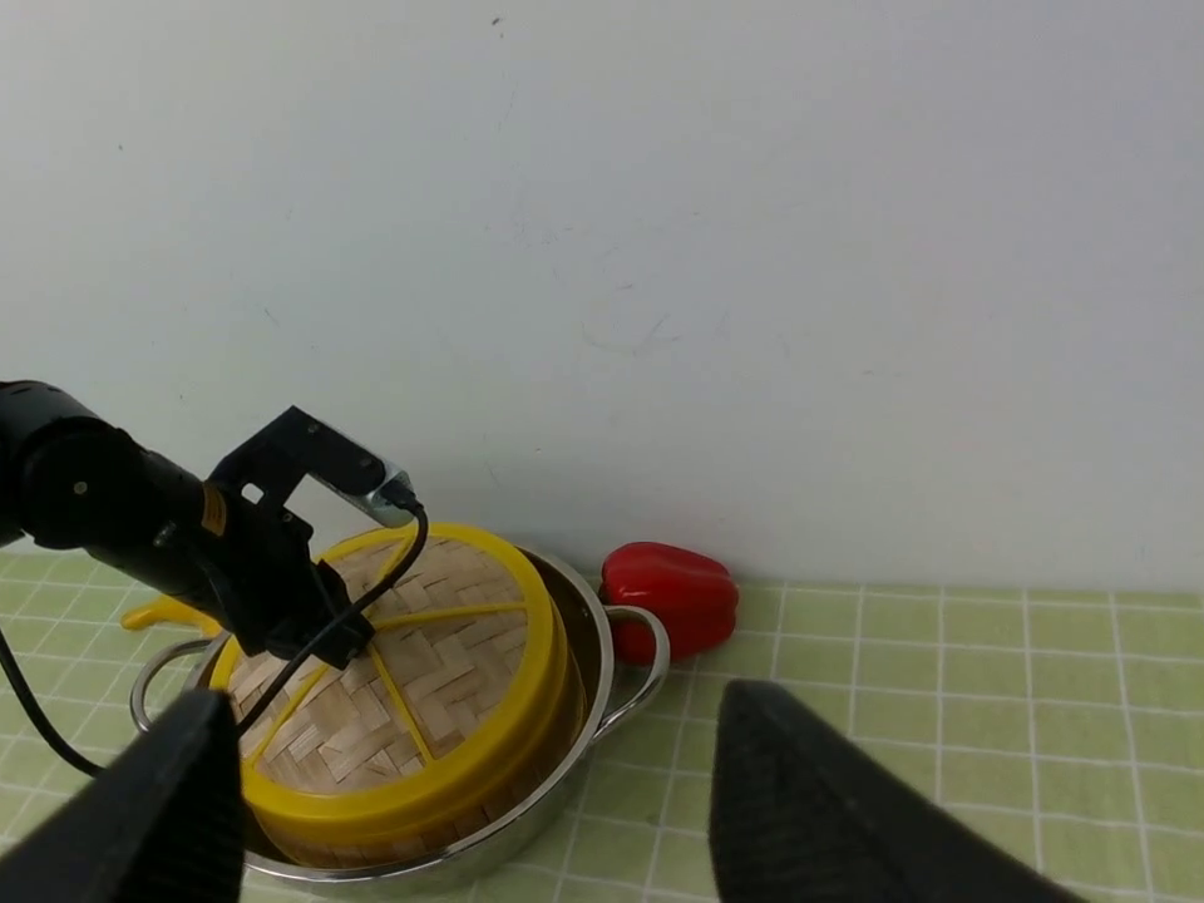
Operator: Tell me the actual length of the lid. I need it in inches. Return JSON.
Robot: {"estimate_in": 7.9}
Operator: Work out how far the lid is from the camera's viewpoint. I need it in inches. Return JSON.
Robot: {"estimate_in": 25.5}
